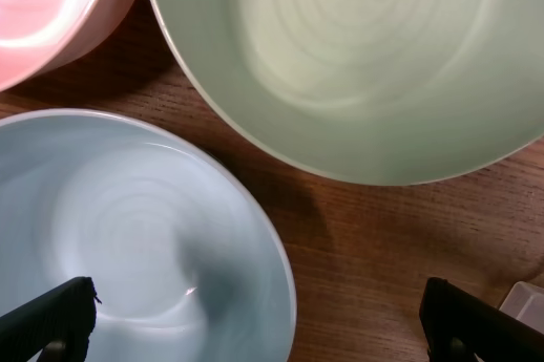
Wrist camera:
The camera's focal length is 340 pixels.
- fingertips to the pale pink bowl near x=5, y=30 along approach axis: 7 centimetres
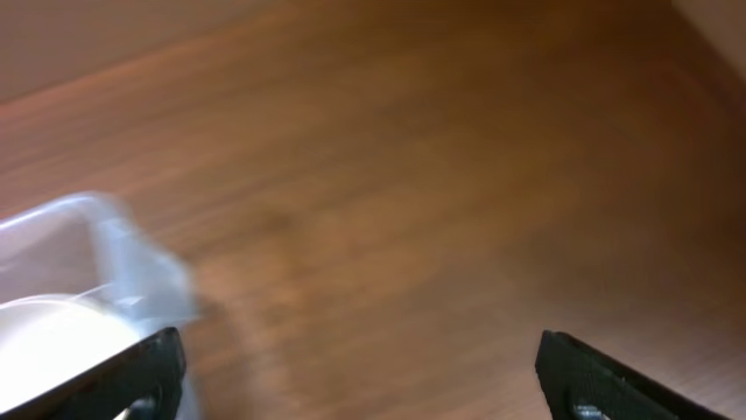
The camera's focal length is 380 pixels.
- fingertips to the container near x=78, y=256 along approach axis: 19 centimetres
